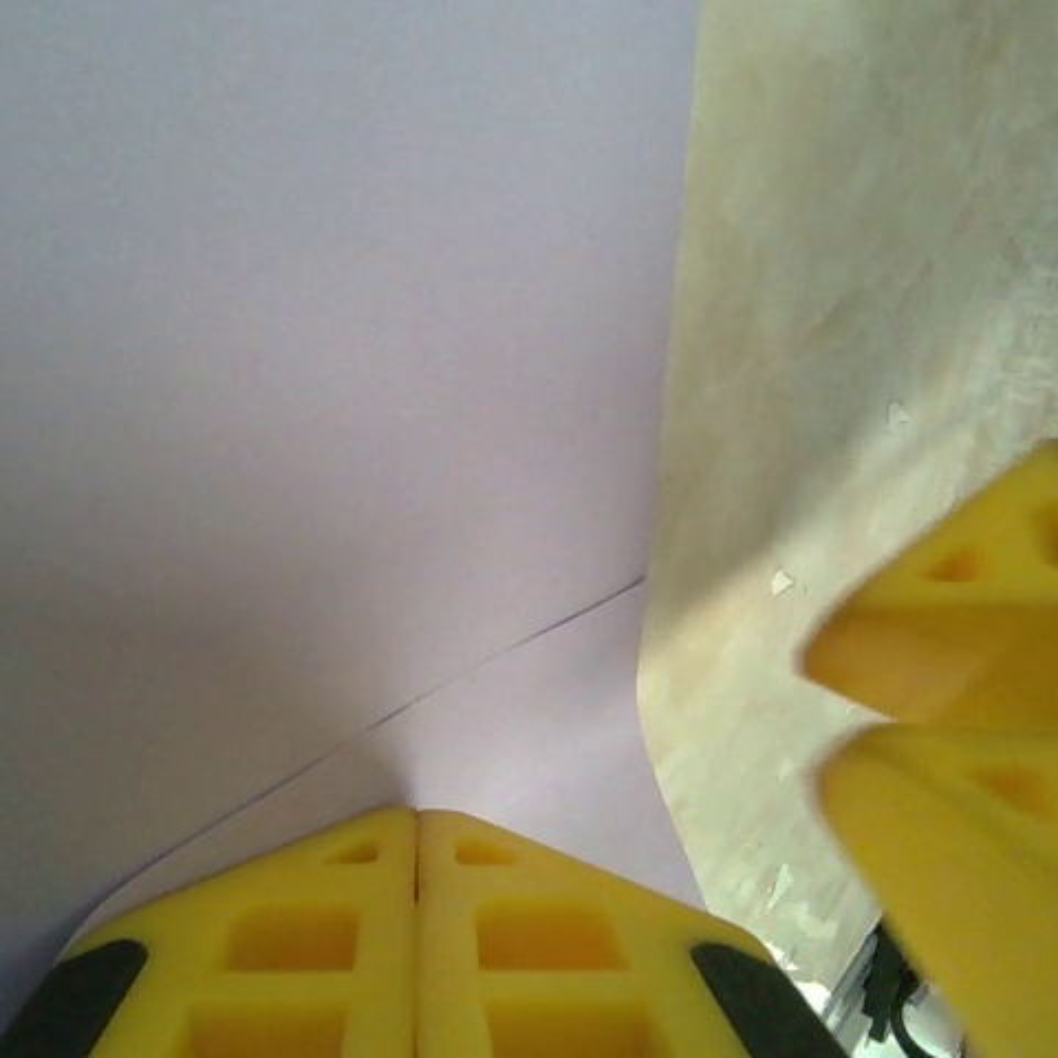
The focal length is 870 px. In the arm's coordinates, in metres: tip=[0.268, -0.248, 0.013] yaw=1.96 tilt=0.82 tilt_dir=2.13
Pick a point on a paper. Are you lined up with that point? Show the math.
Paper: pixel (190, 384)
Where the gripper would land if it went straight down: (400, 842)
Error right in the image: about -0.022 m
Error up in the image: about 0.052 m
Image right, in the arm's axes = (cos(yaw), sin(yaw)) = (cos(1.96), sin(1.96)) = (-0.379, 0.925)
Image up, in the arm's axes = (-sin(yaw), cos(yaw)) = (-0.925, -0.379)
Move = error right * image right + error up * image up = -0.022 * (-0.379, 0.925) + 0.052 * (-0.925, -0.379) = (-0.040, -0.040) m
Goal = tip + move = (0.268, -0.248) + (-0.040, -0.040) = (0.228, -0.288) m
Distance to move = sqrt((-0.040)^2 + (-0.040)^2) = 0.057 m
Lined up (within 0.02 m)? 0.057 >= 0.02, so no
